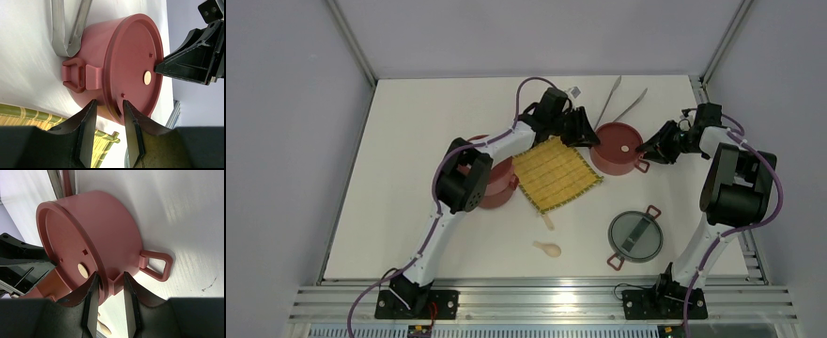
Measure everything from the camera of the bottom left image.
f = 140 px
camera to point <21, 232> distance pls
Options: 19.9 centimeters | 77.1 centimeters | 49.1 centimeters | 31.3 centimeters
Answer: 77.1 centimeters
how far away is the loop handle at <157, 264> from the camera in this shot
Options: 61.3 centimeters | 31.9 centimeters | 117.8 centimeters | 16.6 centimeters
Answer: 16.6 centimeters
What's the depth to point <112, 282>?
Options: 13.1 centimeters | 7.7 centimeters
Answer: 13.1 centimeters
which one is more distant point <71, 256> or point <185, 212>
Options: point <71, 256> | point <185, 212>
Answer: point <71, 256>
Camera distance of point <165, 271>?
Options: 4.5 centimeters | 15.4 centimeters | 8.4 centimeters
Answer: 15.4 centimeters
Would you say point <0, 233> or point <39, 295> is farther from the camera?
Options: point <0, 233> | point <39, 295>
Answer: point <0, 233>
